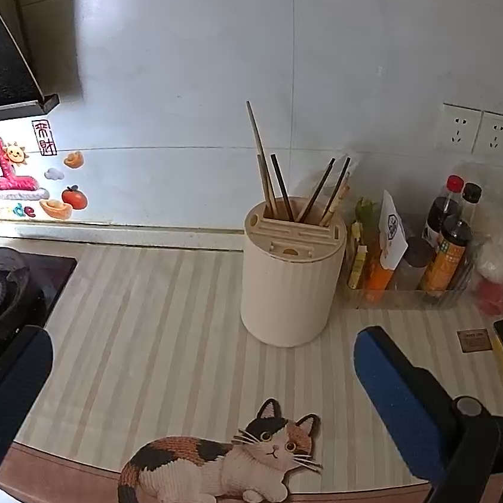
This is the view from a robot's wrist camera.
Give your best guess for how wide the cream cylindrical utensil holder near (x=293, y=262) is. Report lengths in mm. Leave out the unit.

135

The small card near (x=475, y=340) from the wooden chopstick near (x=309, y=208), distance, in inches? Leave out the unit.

16.6

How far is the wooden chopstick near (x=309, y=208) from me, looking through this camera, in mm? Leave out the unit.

510

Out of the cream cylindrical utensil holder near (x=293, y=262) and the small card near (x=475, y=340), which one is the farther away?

small card

